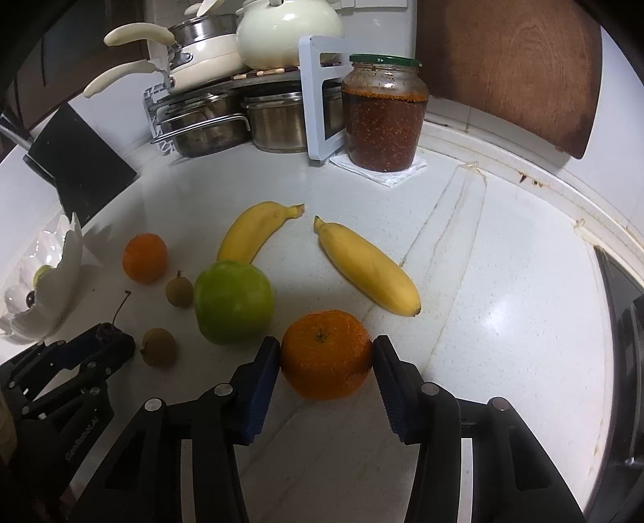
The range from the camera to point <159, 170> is 0.37 m.
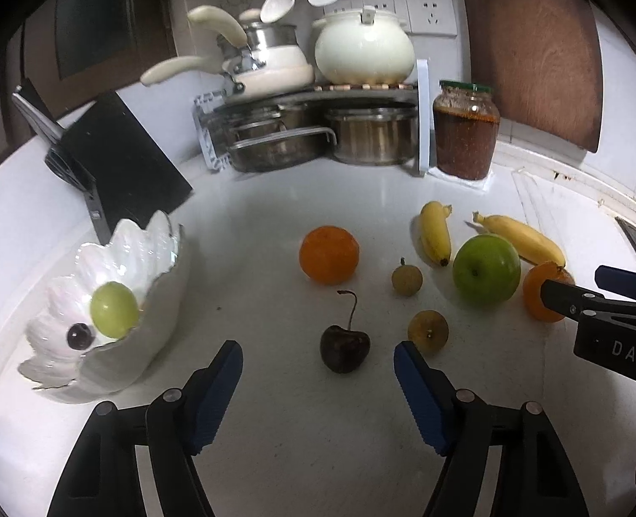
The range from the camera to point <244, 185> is 0.40 m.
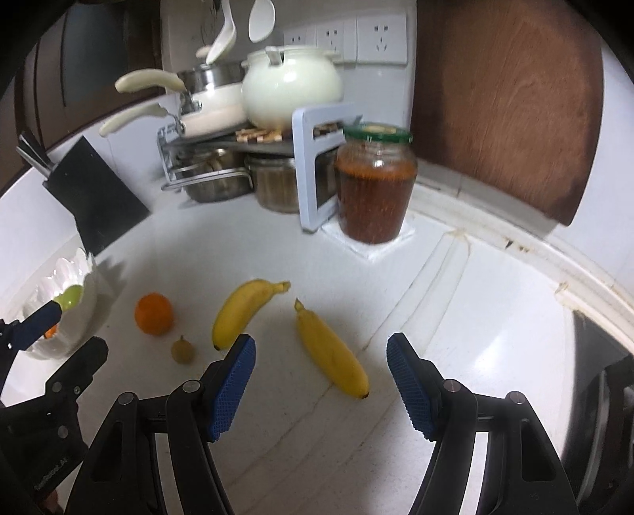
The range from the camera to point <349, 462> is 0.14 m.
